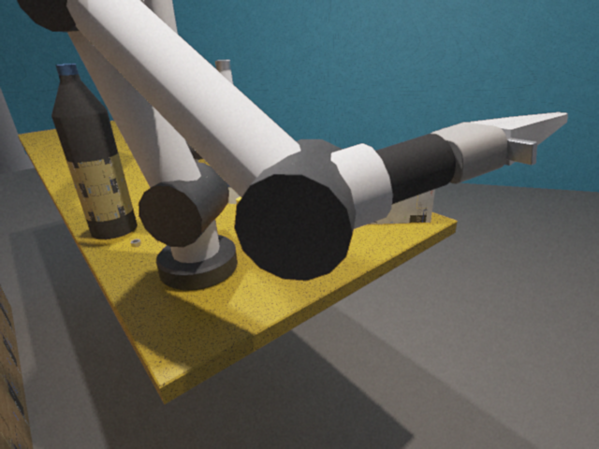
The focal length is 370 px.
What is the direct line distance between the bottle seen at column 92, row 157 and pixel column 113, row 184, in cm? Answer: 6.1 centimeters
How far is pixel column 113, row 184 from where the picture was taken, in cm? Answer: 68.4 centimeters
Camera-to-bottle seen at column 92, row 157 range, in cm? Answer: 64.6 centimeters
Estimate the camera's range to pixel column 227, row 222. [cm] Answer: 76.4 centimeters
